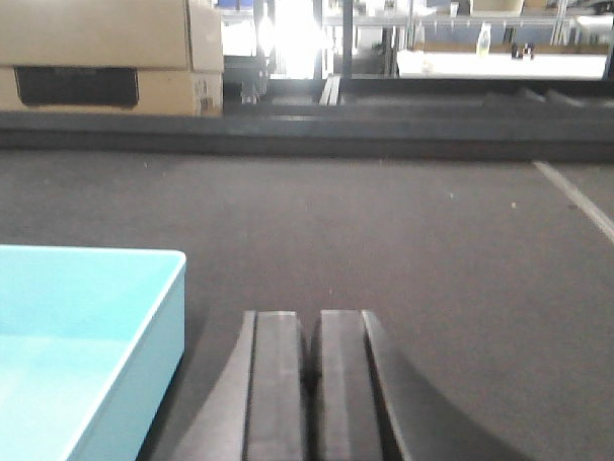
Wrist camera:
Input: Measure point (254, 384) to point (256, 262), straight line. I need it in cm.
Output: roughly 56.0 cm
Input: For my depth test, please say which of point (431, 181) and point (388, 341) is the farther object.
Output: Point (431, 181) lies farther out.
Input: Is point (488, 205) farther from the camera than point (254, 384), or is it the other way around?
Output: It's point (488, 205).
Input: Which is nearest the camera out of point (286, 421) and point (250, 93)?
Output: Point (286, 421) is nearer the lens.
Input: Estimate the distance between the camera and point (256, 262). I need it in cm.
Output: Looks like 64.6 cm.
Input: Straight-line distance, point (286, 421) to point (250, 93) in cm?
Output: approx 168.2 cm
